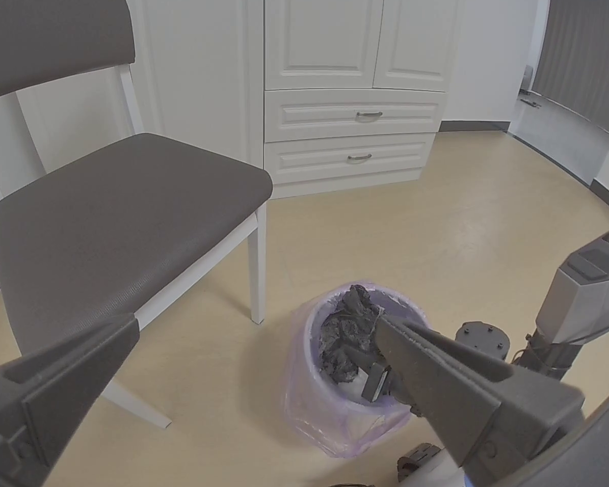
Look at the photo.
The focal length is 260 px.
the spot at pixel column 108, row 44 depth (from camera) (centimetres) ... 31.7
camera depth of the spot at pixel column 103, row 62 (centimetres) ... 33.4
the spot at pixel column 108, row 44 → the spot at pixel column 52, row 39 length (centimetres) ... 11.6
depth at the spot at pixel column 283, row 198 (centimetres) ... 107.6
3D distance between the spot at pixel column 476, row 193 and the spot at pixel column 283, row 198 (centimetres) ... 99.9
